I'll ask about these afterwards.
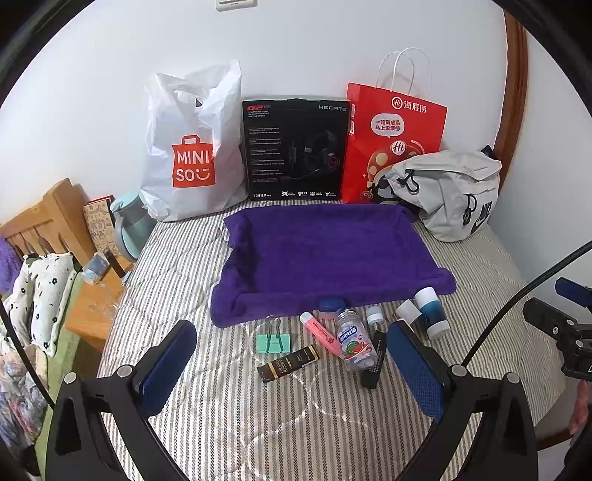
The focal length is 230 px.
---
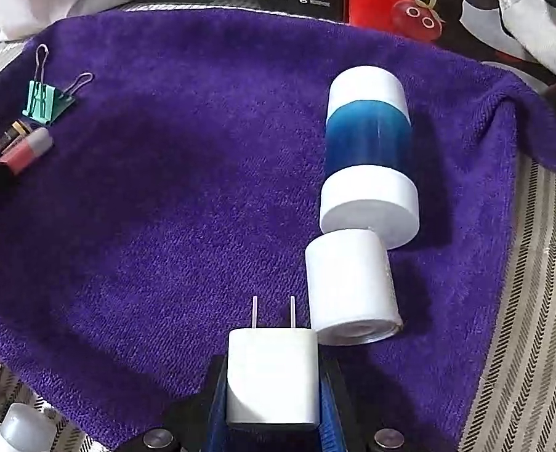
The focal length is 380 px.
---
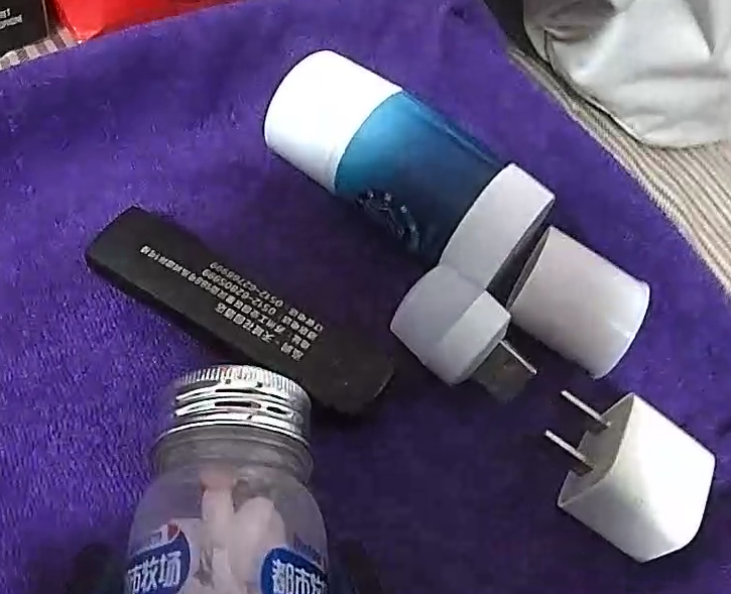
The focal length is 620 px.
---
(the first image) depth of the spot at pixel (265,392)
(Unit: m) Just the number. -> 0.237
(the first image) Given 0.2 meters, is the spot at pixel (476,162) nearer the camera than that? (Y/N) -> N
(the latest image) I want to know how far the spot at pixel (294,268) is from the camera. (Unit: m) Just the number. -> 0.163
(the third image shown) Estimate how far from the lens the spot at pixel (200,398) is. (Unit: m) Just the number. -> 0.110
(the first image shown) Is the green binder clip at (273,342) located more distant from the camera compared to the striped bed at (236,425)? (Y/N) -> Y
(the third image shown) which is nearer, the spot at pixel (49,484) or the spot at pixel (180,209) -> spot at pixel (49,484)
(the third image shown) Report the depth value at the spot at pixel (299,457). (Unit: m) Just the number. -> 0.110
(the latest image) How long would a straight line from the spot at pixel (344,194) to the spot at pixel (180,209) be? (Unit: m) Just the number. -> 0.045
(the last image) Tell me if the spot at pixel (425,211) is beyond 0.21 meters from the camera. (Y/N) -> N
